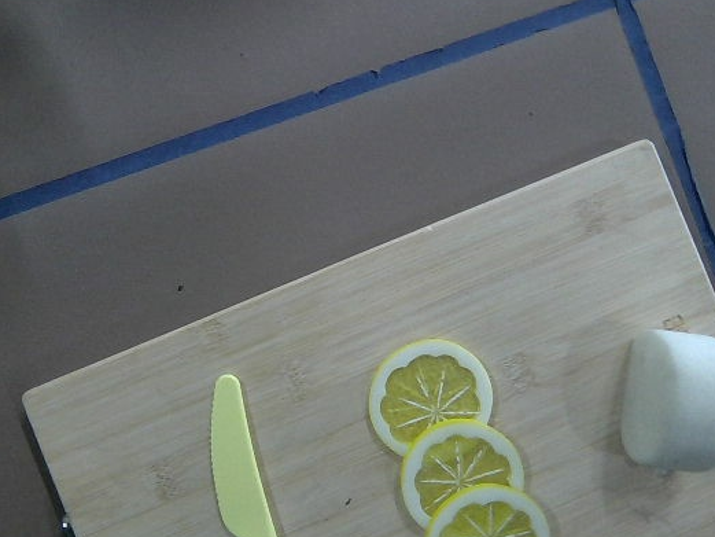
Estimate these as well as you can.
* **the spot at column 265, row 138 distance to camera:** 32.0 cm.
* **distance from camera to the spot at column 674, row 181:** 33.5 cm.
* **the spot at column 295, row 129 range from camera:** 32.1 cm.
* **estimated depth of the spot at column 102, row 110:** 31.4 cm.
* **straight-line distance the spot at column 674, row 181 to the spot at column 505, row 525:** 19.2 cm.
* **true distance the spot at column 328, row 214 to the spot at column 265, row 138:** 5.0 cm.
